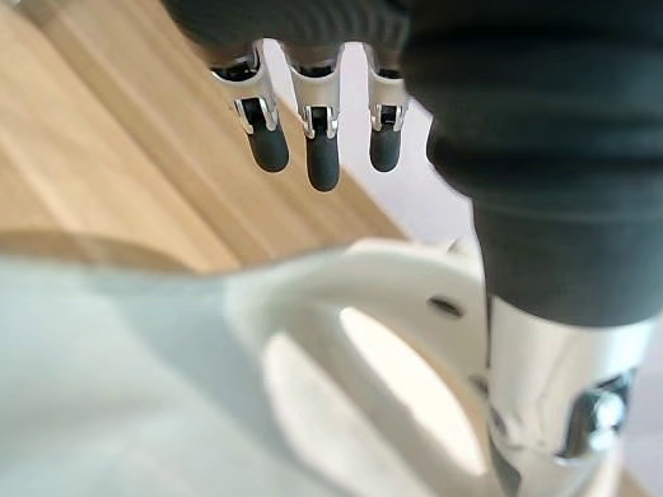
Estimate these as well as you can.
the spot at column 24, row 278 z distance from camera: 8.3 centimeters
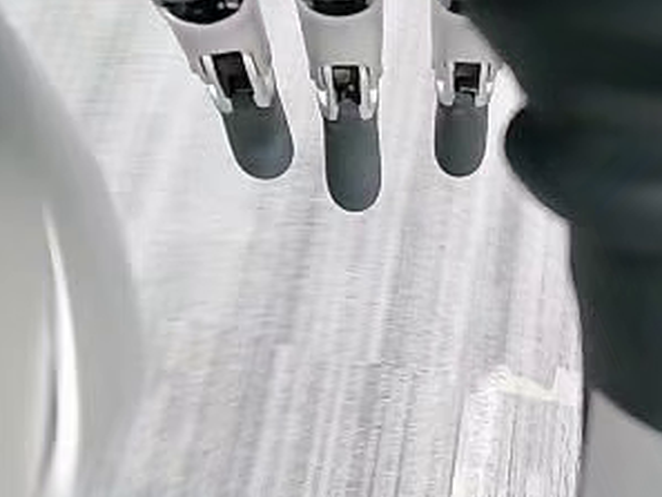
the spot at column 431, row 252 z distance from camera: 66.2 centimeters
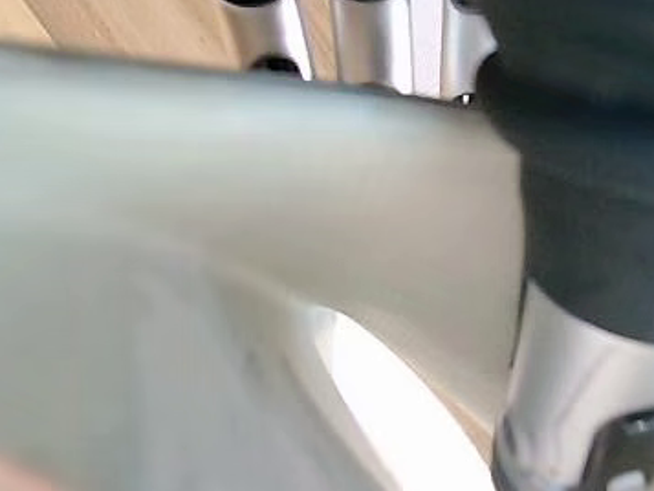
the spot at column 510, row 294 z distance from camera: 8.1 centimeters
